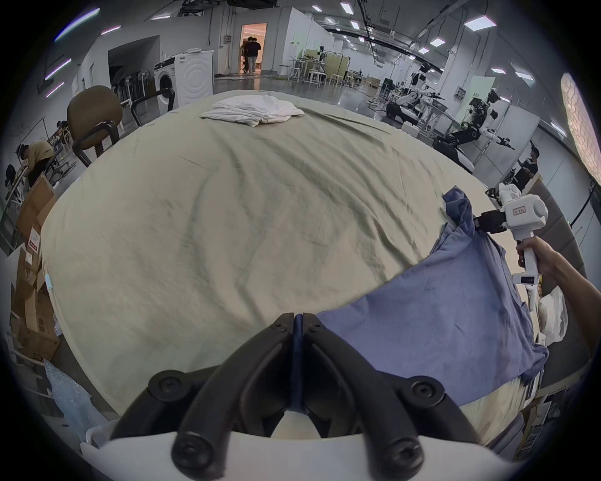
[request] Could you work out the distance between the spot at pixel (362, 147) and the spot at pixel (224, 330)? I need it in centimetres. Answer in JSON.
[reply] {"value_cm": 47.8}
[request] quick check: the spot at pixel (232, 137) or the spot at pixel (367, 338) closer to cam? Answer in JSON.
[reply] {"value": "spot at pixel (367, 338)"}
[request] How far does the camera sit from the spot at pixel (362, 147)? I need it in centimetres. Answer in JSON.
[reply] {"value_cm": 40.4}
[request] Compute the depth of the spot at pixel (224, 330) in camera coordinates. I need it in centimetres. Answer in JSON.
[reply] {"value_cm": 14.4}
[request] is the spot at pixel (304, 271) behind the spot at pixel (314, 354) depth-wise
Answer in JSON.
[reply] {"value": true}
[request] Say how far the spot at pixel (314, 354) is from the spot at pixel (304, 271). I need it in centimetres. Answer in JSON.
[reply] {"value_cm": 12.0}
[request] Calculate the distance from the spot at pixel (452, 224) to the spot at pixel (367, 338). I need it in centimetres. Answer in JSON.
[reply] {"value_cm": 33.0}
